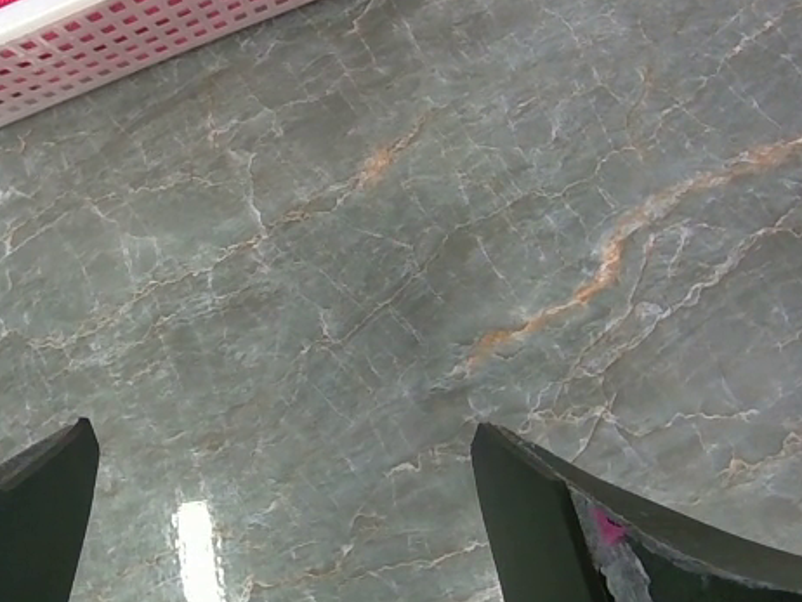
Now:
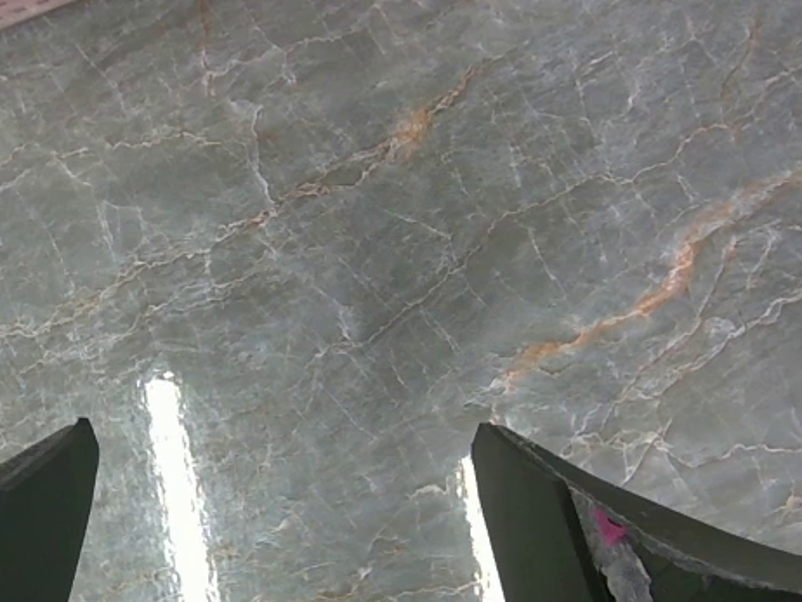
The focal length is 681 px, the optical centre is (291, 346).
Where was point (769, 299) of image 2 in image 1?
[689, 284]
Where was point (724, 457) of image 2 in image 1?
[667, 425]
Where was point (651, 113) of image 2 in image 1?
[572, 141]
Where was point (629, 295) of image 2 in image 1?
[567, 287]
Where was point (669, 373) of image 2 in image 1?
[609, 353]
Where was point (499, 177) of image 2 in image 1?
[450, 198]
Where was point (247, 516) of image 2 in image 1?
[240, 499]
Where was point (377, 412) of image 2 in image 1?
[355, 399]
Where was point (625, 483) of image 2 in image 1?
[581, 455]
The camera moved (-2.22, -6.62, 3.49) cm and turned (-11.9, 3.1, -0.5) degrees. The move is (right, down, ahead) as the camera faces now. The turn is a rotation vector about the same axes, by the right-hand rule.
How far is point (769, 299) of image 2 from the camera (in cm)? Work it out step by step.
In image 1: (689, 284)
Lens distortion: small
Corrected for the turn = (689, 284) rotated by (11.9, -3.1, 0.5) degrees = (657, 144)
Disparity in y = 144 - 299 = -155 px
Pixels from centre = 144 - 346 = -202 px
Depth = (focal length * move down - pixels from centre * move ahead) / disparity = (681 * (-6.62) - (-202) * 3.49) / (-155) = (-4508.22 - (-704.98)) / (-155) = -3803.24 / (-155) = 24.5 cm
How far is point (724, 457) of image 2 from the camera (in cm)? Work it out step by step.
In image 1: (667, 425)
Lens distortion: small
Corrected for the turn = (667, 425) rotated by (11.9, -3.1, 0.5) degrees = (619, 286)
Disparity in y = 286 - 457 = -171 px
Pixels from centre = 286 - 346 = -60 px
Depth = (focal length * move down - pixels from centre * move ahead) / disparity = (681 * (-6.62) - (-60) * 3.49) / (-171) = (-4508.22 - (-209.4)) / (-171) = -4298.82 / (-171) = 25.1 cm
